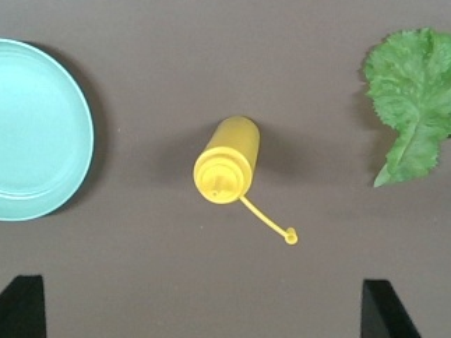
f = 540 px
- Turn the picture a quarter turn counterclockwise: would the yellow squeeze bottle seen at <226, 162> be below or above the leaf seen at <427, 92>? Answer in JSON.
- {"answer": "below"}
- Would nudging the leaf seen at <427, 92> leftward in the camera's view give it more room from the yellow squeeze bottle seen at <226, 162>? Answer in JSON.
- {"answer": "no"}
- With y pointing up, when moving the mouse from the yellow squeeze bottle seen at <226, 162> to the leaf seen at <427, 92>, is the vertical offset positive or negative? Answer in JSON.
- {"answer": "positive"}
- Rotate this image 180 degrees: would the leaf seen at <427, 92> then appear higher than the yellow squeeze bottle seen at <226, 162>? Answer in JSON.
- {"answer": "no"}
